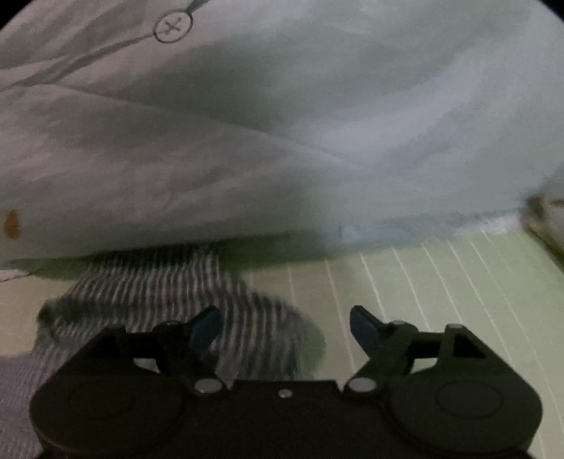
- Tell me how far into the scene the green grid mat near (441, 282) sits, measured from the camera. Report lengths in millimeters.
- Roughly 194 mm from the viewpoint.
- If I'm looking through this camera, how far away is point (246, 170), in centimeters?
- The camera is 16.1 cm from point (246, 170).
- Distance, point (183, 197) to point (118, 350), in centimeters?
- Roughly 11.5 cm in a straight line.
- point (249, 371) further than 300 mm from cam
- no
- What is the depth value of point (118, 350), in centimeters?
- 7.3 cm, roughly.
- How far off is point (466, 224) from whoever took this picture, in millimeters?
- I'd estimate 225 mm.
